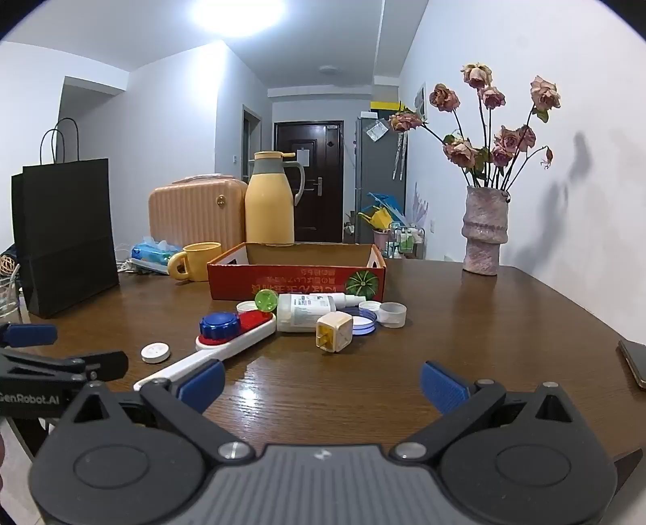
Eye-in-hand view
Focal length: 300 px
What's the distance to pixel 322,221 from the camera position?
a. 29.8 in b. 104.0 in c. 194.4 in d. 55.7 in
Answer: c
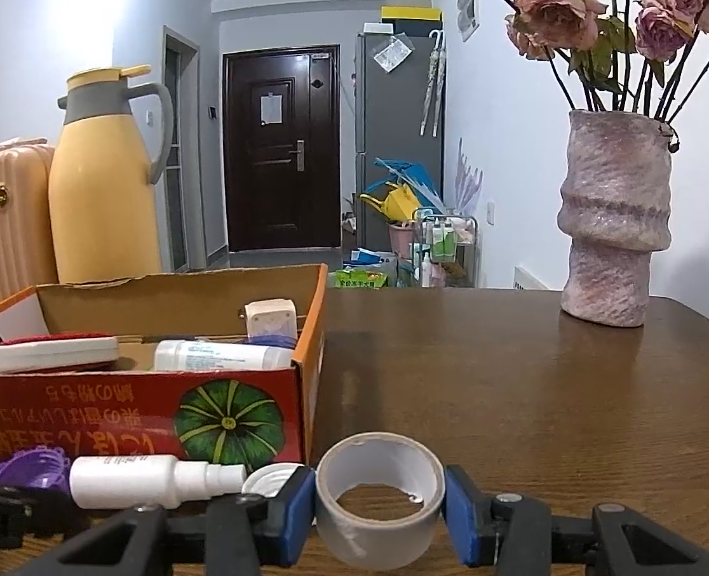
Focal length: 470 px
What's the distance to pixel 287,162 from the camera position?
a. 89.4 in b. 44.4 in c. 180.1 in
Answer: c
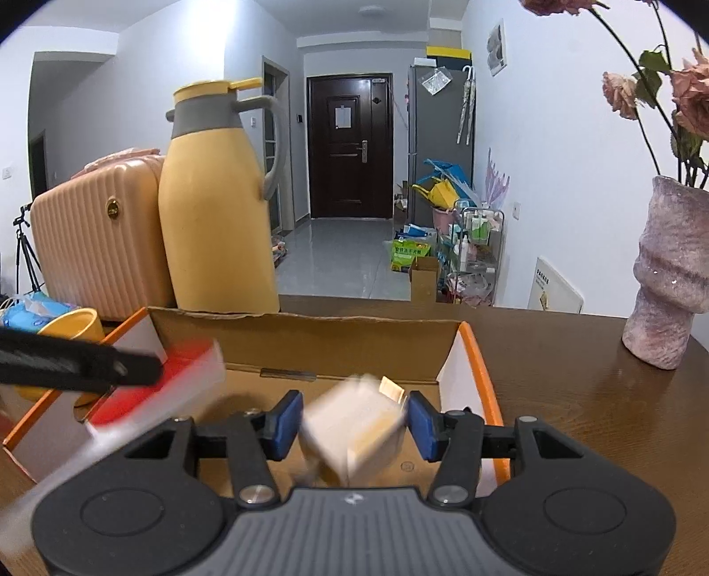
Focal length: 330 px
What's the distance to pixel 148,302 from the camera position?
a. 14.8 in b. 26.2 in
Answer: a
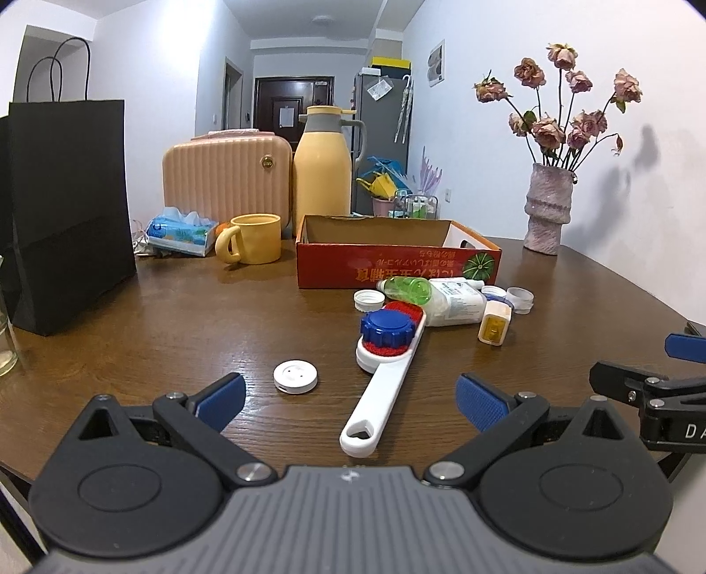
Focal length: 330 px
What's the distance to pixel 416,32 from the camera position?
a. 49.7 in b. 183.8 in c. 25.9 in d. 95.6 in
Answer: d
